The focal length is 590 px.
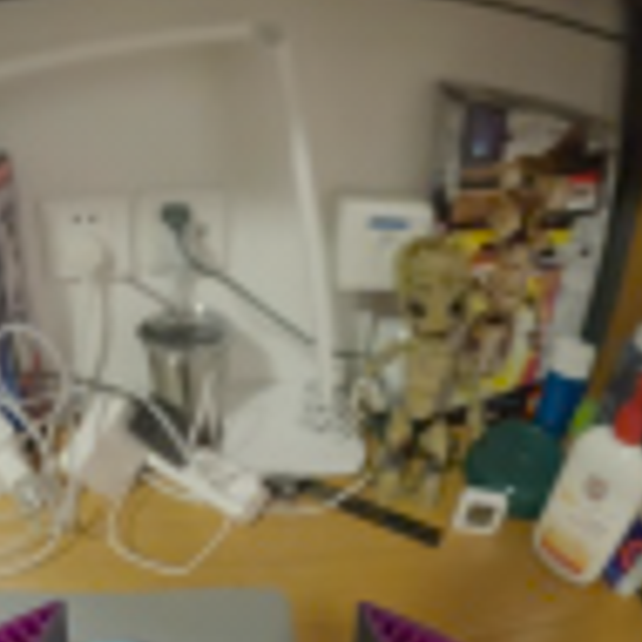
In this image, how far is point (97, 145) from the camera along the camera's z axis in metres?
0.52

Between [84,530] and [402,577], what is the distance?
28.8 centimetres

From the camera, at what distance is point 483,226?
0.55 metres

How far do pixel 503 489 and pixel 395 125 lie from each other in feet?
1.20

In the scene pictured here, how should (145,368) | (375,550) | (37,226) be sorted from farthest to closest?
(145,368)
(37,226)
(375,550)

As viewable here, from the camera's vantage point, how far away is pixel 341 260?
567 mm

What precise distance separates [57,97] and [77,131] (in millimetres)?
39

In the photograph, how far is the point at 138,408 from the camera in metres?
0.48

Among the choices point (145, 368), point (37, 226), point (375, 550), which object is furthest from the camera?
point (145, 368)

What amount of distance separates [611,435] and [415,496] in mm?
211

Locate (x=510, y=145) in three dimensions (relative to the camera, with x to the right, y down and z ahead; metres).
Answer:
(0.182, -0.165, 0.518)

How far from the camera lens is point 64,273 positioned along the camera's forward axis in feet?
1.84

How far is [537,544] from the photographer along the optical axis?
50.5cm

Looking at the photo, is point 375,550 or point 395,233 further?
point 395,233

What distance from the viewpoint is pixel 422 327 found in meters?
0.54

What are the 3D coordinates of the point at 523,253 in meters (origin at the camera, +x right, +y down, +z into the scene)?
(0.208, -0.071, 0.574)

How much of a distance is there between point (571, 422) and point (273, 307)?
1.184 ft

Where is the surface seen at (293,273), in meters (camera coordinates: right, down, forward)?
(-0.027, -0.050, 0.617)

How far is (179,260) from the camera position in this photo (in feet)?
1.90

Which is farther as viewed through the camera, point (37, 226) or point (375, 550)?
point (37, 226)

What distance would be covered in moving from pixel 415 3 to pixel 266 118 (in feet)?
0.62

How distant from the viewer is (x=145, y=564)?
456 mm

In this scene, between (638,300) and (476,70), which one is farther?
(638,300)
